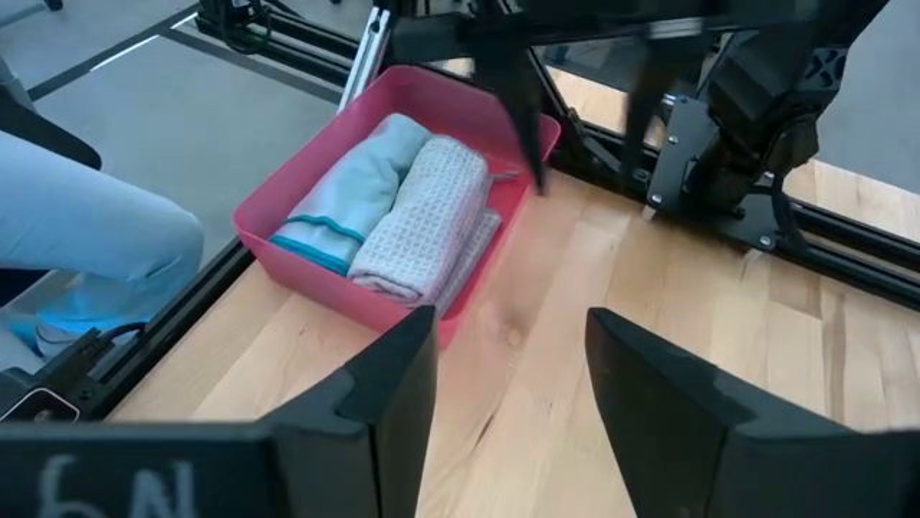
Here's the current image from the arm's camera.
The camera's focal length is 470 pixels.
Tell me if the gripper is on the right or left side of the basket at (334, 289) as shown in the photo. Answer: right
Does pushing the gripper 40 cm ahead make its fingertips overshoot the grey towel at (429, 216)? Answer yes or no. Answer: Yes
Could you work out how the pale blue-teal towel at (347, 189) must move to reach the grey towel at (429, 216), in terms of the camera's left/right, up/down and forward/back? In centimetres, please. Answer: 7.0 right, then 2.5 down, then 1.6 back
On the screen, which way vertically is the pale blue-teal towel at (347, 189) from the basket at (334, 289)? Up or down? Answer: up
